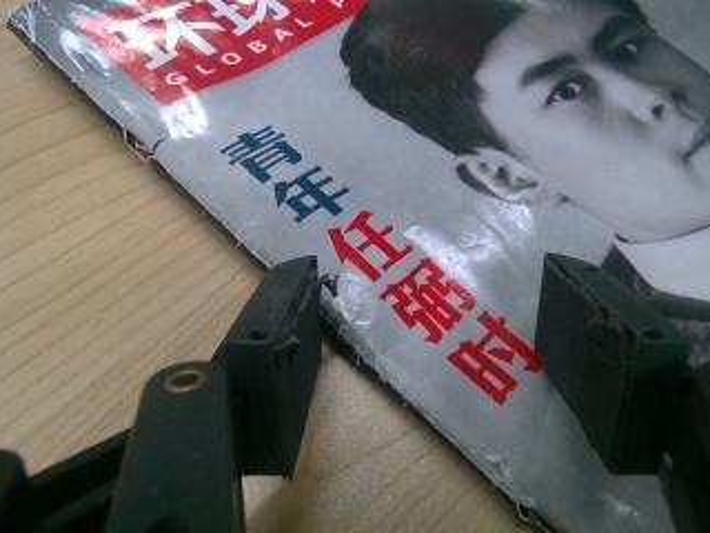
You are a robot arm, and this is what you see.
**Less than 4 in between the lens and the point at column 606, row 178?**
no

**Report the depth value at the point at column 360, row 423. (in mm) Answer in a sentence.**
The point at column 360, row 423 has a depth from the camera of 103 mm.

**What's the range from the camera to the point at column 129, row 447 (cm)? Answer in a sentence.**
The distance between the lens and the point at column 129, row 447 is 5.6 cm.

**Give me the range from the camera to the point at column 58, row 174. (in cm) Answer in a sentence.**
Relative to the camera, the point at column 58, row 174 sits at a depth of 13.8 cm.

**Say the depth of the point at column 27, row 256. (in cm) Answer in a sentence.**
The point at column 27, row 256 is at a depth of 12.5 cm.

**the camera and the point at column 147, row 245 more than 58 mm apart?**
yes

